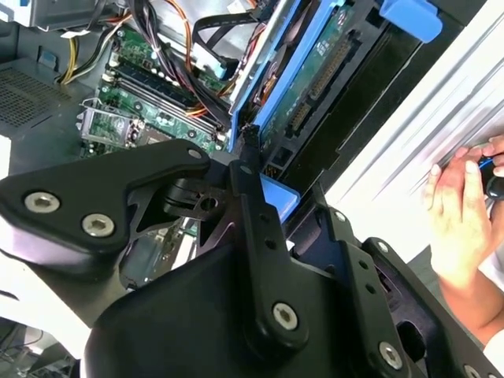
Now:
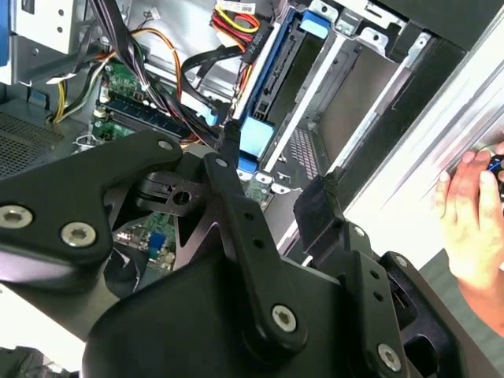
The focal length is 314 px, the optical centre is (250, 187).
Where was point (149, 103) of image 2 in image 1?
[157, 72]
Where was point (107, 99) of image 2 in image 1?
[116, 63]
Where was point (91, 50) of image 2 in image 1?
[106, 12]
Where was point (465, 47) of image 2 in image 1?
[463, 23]
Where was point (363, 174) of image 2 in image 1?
[359, 143]
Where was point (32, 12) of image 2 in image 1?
out of view
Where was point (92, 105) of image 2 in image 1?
[101, 69]
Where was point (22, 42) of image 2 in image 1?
out of view
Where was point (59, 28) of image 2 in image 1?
out of view
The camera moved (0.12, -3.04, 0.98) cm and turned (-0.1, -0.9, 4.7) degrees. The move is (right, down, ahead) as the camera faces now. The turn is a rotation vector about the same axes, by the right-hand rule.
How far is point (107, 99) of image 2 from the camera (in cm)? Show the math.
In image 1: (116, 63)
Lens distortion: small
Corrected for the turn = (116, 63) rotated by (0.1, 0.9, -4.7) degrees = (112, 74)
Disparity in y = 74 - 99 = -25 px
Pixels from centre = 74 - 187 = -113 px
Depth = (focal length * move down - pixels from centre * move ahead) / disparity = (314 * (-3.04) - (-113) * 0.98) / (-25) = (-954.56 - (-110.74)) / (-25) = -843.82 / (-25) = 33.8 cm
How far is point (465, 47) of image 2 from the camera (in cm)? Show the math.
In image 1: (463, 23)
Lens distortion: small
Corrected for the turn = (463, 23) rotated by (0.1, 0.9, -4.7) degrees = (456, 3)
Disparity in y = 3 - 47 = -44 px
Pixels from centre = 3 - 187 = -184 px
Depth = (focal length * move down - pixels from centre * move ahead) / disparity = (314 * (-3.04) - (-184) * 0.98) / (-44) = (-954.56 - (-180.32)) / (-44) = -774.24 / (-44) = 17.6 cm
